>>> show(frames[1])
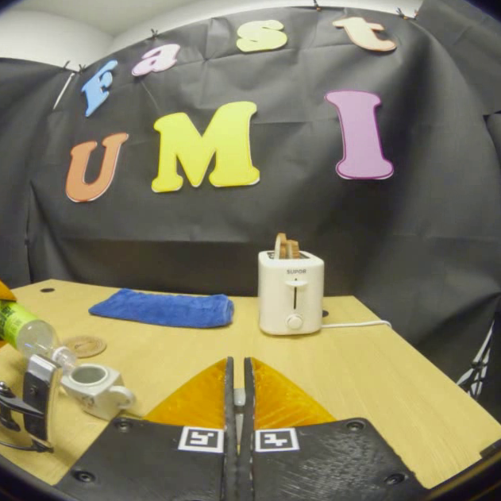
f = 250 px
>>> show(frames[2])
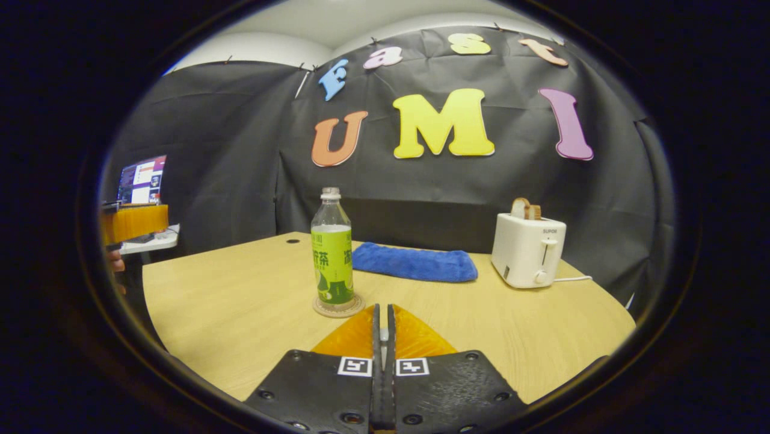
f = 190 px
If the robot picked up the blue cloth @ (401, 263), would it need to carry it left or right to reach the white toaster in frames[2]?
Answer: right
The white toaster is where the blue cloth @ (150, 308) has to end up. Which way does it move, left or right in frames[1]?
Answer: right
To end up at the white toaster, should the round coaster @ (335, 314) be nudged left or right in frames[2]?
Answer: right
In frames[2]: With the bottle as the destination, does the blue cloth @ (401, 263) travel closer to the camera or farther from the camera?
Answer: closer
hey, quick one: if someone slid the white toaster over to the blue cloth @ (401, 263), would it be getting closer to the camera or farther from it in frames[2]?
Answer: farther
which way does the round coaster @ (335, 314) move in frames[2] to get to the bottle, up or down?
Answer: up
